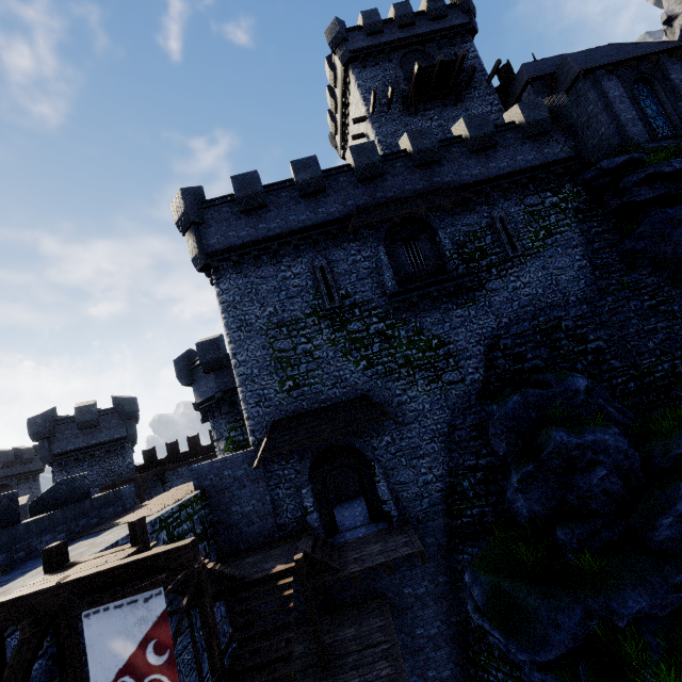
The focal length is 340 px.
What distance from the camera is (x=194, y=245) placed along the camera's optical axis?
643 inches

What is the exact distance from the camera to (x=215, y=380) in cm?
1997

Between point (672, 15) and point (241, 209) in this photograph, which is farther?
point (672, 15)

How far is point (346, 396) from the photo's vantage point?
15.5 meters

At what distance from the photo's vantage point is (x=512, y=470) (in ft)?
40.8

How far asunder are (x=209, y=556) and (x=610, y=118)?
2847 centimetres

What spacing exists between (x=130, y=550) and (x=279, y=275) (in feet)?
40.6

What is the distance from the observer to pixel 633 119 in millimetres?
17938

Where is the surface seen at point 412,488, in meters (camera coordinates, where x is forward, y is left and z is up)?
(14.71, -3.10, -6.37)

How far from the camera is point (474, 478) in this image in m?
14.1

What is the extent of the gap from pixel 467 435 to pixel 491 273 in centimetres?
784

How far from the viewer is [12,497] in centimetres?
1027

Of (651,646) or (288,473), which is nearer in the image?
(651,646)

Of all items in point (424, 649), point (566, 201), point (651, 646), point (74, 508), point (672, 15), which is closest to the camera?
point (651, 646)

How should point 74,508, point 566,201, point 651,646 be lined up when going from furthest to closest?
point 566,201, point 74,508, point 651,646

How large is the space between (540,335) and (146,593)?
54.4 feet

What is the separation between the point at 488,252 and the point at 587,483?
10.7 m

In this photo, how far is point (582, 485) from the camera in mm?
11070

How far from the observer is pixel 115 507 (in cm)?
1396

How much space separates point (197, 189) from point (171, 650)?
1778 cm

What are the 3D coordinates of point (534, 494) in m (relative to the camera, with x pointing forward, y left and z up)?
(11.75, -6.66, -5.31)

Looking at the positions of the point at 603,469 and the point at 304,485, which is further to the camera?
the point at 304,485

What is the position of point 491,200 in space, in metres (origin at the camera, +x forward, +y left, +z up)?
(17.23, -7.62, 7.08)
